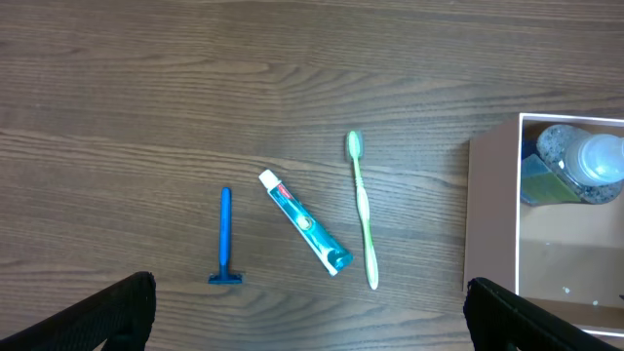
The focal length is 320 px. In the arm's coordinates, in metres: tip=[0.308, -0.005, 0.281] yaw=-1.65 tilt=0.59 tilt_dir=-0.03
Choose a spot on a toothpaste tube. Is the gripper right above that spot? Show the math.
Toothpaste tube: pixel (334, 256)
Where the gripper would land: (318, 237)
Gap right in the image ≈ 0.020 m
Gap up in the image ≈ -0.022 m
Image right, in the arm's axes = (cos(yaw), sin(yaw)) = (cos(-1.65), sin(-1.65)) = (-0.079, -0.997)
Image up, in the arm's axes = (-sin(yaw), cos(yaw)) = (0.997, -0.079)
Move = gap right × image right + gap up × image up = 0.020 × (-0.079, -0.997) + (-0.022) × (0.997, -0.079) = (-0.024, -0.018) m
New position = tip + move = (0.308, -0.005) + (-0.024, -0.018) = (0.284, -0.023) m
Distance to move = √((-0.024)² + (-0.018)²) = 0.030 m
Lined up (within 0.02 m)? 0.030 ≥ 0.02, so no
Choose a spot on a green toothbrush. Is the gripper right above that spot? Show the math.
Green toothbrush: pixel (354, 147)
Where the gripper would land: (318, 237)
Gap right in the image ≈ 0.042 m
Gap up in the image ≈ 0.106 m
Image right, in the arm's axes = (cos(yaw), sin(yaw)) = (cos(-1.65), sin(-1.65)) = (-0.079, -0.997)
Image up, in the arm's axes = (-sin(yaw), cos(yaw)) = (0.997, -0.079)
Move = gap right × image right + gap up × image up = 0.042 × (-0.079, -0.997) + 0.106 × (0.997, -0.079) = (0.102, -0.050) m
New position = tip + move = (0.308, -0.005) + (0.102, -0.050) = (0.410, -0.055) m
Distance to move = √(0.102² + (-0.050)²) = 0.114 m
Lined up (within 0.02 m)? 0.114 ≥ 0.02, so no
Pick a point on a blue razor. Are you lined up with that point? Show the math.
Blue razor: pixel (224, 278)
Where the gripper would land: (318, 237)
Gap right in the image ≈ -0.108 m
Gap up in the image ≈ -0.049 m
Image right, in the arm's axes = (cos(yaw), sin(yaw)) = (cos(-1.65), sin(-1.65)) = (-0.079, -0.997)
Image up, in the arm's axes = (-sin(yaw), cos(yaw)) = (0.997, -0.079)
Move = gap right × image right + gap up × image up = -0.108 × (-0.079, -0.997) + (-0.049) × (0.997, -0.079) = (-0.040, 0.112) m
New position = tip + move = (0.308, -0.005) + (-0.040, 0.112) = (0.268, 0.107) m
Distance to move = √((-0.040)² + 0.112²) = 0.119 m
Lined up (within 0.02 m)? 0.119 ≥ 0.02, so no
